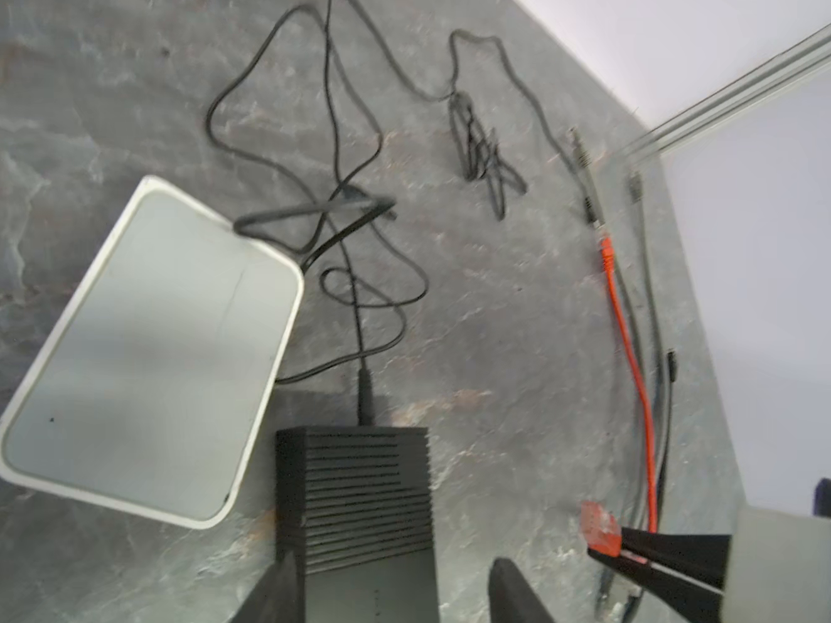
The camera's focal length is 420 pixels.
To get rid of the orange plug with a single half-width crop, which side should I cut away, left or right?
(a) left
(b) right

b

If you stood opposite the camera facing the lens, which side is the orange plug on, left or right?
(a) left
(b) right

a

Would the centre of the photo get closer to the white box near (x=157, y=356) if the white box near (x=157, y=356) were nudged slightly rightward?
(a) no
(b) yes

b

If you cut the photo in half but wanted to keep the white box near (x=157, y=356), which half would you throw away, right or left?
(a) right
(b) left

a

